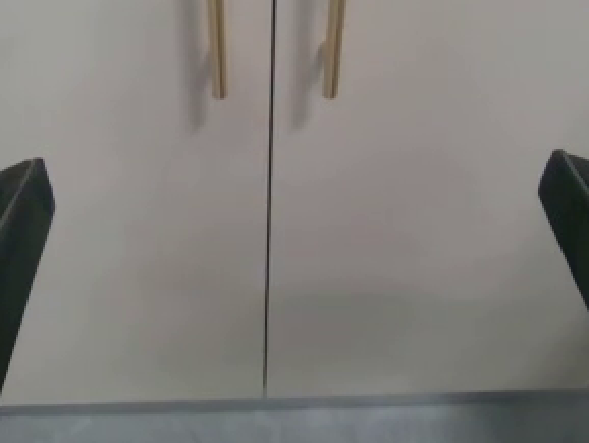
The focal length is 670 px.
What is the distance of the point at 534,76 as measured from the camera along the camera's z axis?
0.52 meters

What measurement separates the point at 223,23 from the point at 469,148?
0.791 feet

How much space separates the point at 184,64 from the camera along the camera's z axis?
1.557 ft

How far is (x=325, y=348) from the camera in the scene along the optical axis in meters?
0.78

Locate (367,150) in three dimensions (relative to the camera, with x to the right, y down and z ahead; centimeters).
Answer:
(5.9, -5.9, 55.5)

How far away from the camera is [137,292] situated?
2.197ft

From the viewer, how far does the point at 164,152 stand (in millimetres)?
535

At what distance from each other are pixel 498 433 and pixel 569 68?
0.52m

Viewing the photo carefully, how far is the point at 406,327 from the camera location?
0.76 m

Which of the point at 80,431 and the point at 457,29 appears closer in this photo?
the point at 457,29

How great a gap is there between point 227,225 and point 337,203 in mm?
102

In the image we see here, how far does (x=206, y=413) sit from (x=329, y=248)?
34.2cm

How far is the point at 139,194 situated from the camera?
568mm

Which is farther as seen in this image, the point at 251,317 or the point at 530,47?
the point at 251,317

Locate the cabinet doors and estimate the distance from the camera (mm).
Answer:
(284, 139), 539 mm

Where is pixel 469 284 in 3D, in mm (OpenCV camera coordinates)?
(180, 66, 706)

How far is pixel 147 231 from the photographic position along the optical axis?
0.60 metres
